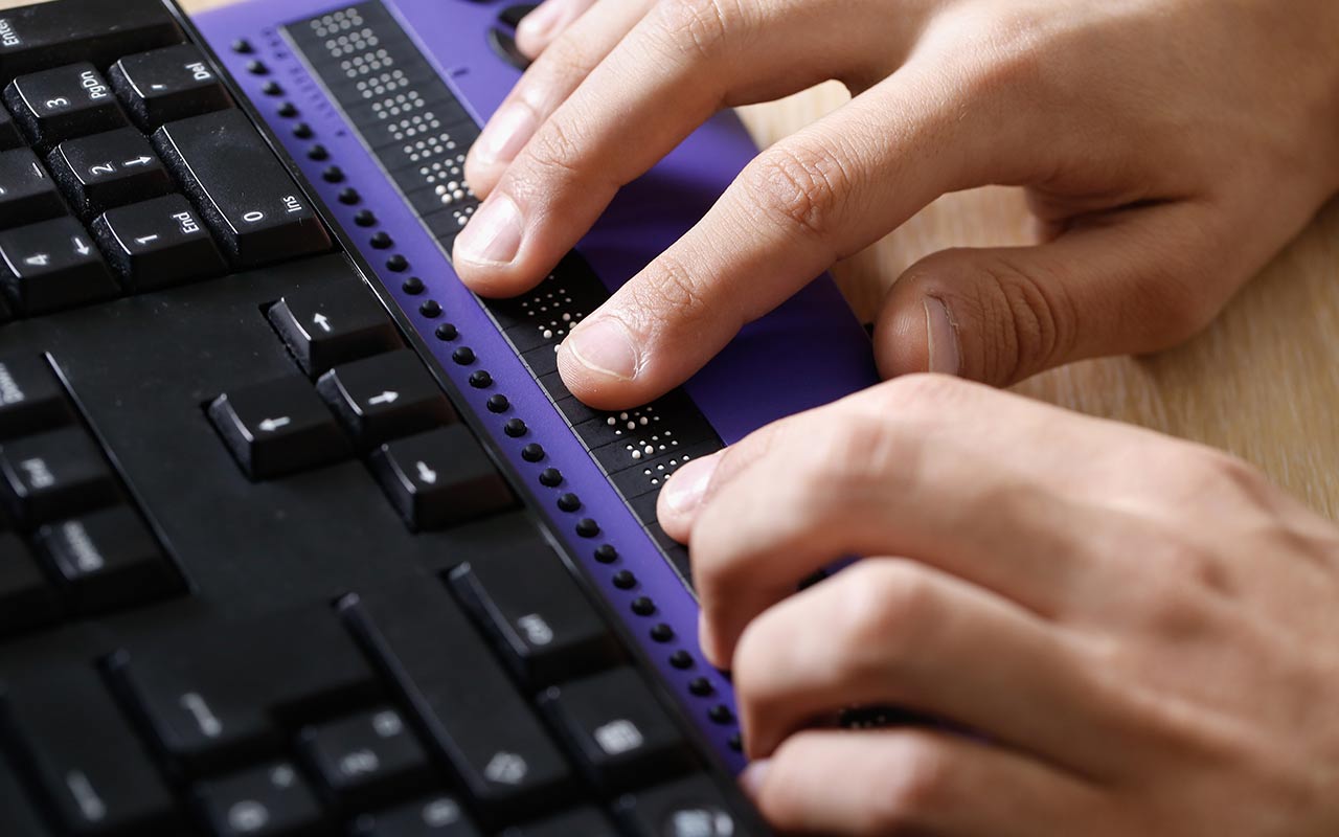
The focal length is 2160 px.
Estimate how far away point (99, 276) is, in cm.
27.1
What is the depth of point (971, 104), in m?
0.319
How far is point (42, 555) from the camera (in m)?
0.242
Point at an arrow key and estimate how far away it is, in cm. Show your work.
Pixel: (277, 427)
Endpoints: (209, 412), (347, 444)
Size in the image = √((347 − 209)² + (444 − 412)²) = 142 px
Real size ≈ 1.7 cm
Distance from the camera = focal length × real size ÷ size in the image = 2160 × 1.7 ÷ 142 = 25.9 cm
